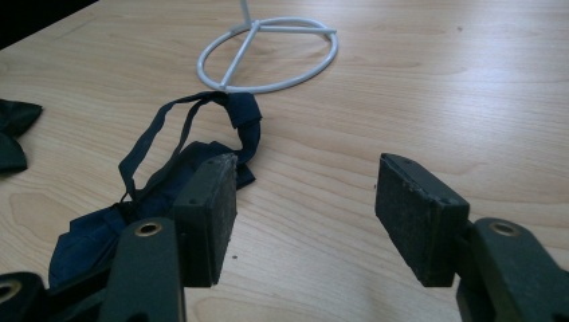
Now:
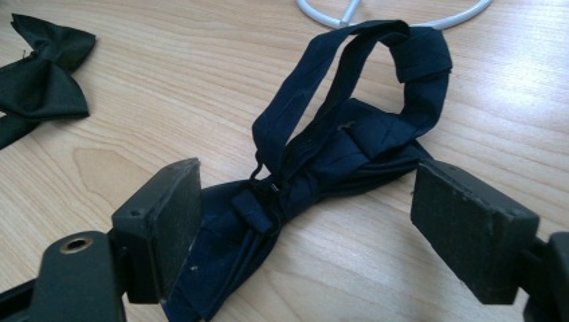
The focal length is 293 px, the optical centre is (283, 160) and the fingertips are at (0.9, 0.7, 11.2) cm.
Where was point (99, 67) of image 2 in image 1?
[41, 131]
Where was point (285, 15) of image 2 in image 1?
[187, 82]
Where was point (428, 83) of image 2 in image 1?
[249, 128]
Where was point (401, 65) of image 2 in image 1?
[231, 117]
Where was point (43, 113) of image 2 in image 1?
out of view
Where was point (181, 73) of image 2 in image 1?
[103, 131]
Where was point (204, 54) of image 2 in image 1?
[122, 116]
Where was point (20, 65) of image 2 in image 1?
out of view
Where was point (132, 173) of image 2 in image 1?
[52, 209]
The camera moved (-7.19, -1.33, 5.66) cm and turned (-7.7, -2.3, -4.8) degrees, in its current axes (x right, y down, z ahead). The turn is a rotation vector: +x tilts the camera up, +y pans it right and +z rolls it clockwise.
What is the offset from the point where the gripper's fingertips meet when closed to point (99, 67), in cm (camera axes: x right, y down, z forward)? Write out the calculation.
In image 1: (41, 131)
Lens distortion: too large to triangulate
Depth by eye ~ 20.1 cm
Right of the camera ~ -12.8 cm
Down from the camera ~ -6.5 cm
From the fingertips = (right, down, depth) - fingertips = (-12.8, -6.5, 20.1) - (0.9, 0.7, 11.2) = (-13.7, -7.2, 8.9) cm
Between the fingers? no
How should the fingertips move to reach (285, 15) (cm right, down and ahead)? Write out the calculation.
In image 1: (187, 82)
Lens distortion: small
Corrected for the turn = (187, 82) rotated by (7.7, 2.3, 4.8) degrees = (204, 32)
Disparity in x = 204 - 285 = -81 px
Pixels from centre = 204 - 283 = -79 px
Depth = (focal length * move right - pixels from centre * move ahead) / disparity = (293 * (-7.19) - (-79) * 5.66) / (-81) = (-2106.67 - (-447.14)) / (-81) = -1659.53 / (-81) = 20.5 cm
Right of the camera = (x - centre x) * depth / focal length = (285 - 283) * 20.5 / 293 = 0.1 cm
Down from the camera = (y - centre y) * depth / focal length = (15 - 160) * 20.5 / 293 = -10.1 cm
From the fingertips = (right, down, depth) - fingertips = (0.1, -10.1, 20.5) - (0.9, 0.7, 11.2) = (-0.8, -10.8, 9.3) cm
Between the fingers? no
